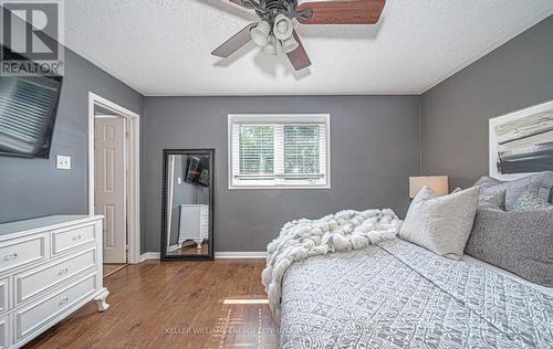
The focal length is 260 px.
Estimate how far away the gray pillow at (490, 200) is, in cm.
180.1
